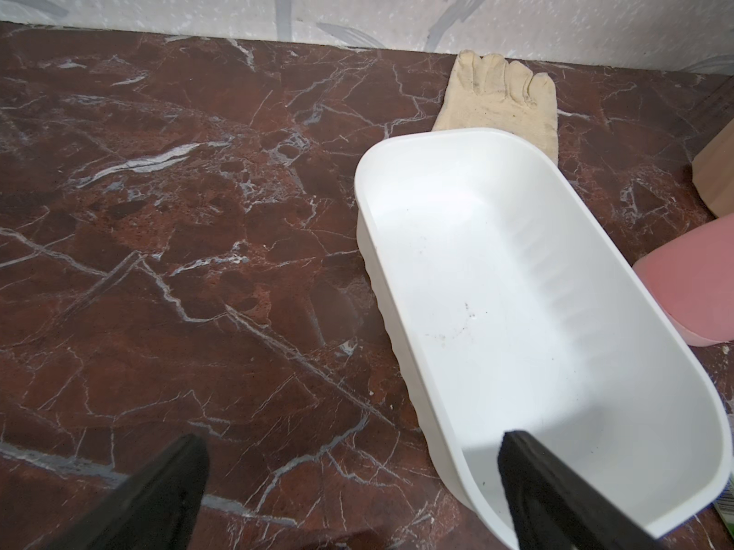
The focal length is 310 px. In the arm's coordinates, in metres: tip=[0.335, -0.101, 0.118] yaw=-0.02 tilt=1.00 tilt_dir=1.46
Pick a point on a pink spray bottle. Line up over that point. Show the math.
Pink spray bottle: at (715, 276)
Going straight down, the gripper lands at: (327, 456)
Error right in the picture ~ 0.274 m
Error up in the picture ~ 0.106 m
Picture right, in the arm's axes = (cos(yaw), sin(yaw)) = (cos(-0.02), sin(-0.02)) = (1.000, -0.020)
Picture up, in the arm's axes = (-sin(yaw), cos(yaw)) = (0.020, 1.000)
Move = error right * picture right + error up * picture up = 0.274 * (1.000, -0.020) + 0.106 * (0.020, 1.000) = (0.276, 0.101) m
New position = tip + move = (0.335, -0.101) + (0.276, 0.101) = (0.611, 0.000) m
Length of the move = sqrt(0.276**2 + 0.101**2) = 0.294 m
Lined up before moving (within 0.02 m)? 0.294 >= 0.02, so no
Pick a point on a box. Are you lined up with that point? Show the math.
Box: at (508, 285)
Going straight down, the gripper lands at: (327, 456)
Error right in the picture ~ 0.146 m
Error up in the picture ~ 0.117 m
Picture right, in the arm's axes = (cos(yaw), sin(yaw)) = (cos(-0.02), sin(-0.02)) = (1.000, -0.020)
Picture up, in the arm's axes = (-sin(yaw), cos(yaw)) = (0.020, 1.000)
Move = error right * picture right + error up * picture up = 0.146 * (1.000, -0.020) + 0.117 * (0.020, 1.000) = (0.148, 0.114) m
New position = tip + move = (0.335, -0.101) + (0.148, 0.114) = (0.483, 0.013) m
Length of the move = sqrt(0.148**2 + 0.114**2) = 0.187 m
Lined up (within 0.02 m)? 0.187 >= 0.02, so no
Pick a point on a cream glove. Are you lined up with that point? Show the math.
Cream glove: at (499, 95)
Going straight down, the gripper lands at: (327, 456)
Error right in the picture ~ 0.194 m
Error up in the picture ~ 0.358 m
Picture right, in the arm's axes = (cos(yaw), sin(yaw)) = (cos(-0.02), sin(-0.02)) = (1.000, -0.020)
Picture up, in the arm's axes = (-sin(yaw), cos(yaw)) = (0.020, 1.000)
Move = error right * picture right + error up * picture up = 0.194 * (1.000, -0.020) + 0.358 * (0.020, 1.000) = (0.201, 0.354) m
New position = tip + move = (0.335, -0.101) + (0.201, 0.354) = (0.536, 0.253) m
Length of the move = sqrt(0.201**2 + 0.354**2) = 0.407 m
Lined up (within 0.02 m)? 0.407 >= 0.02, so no
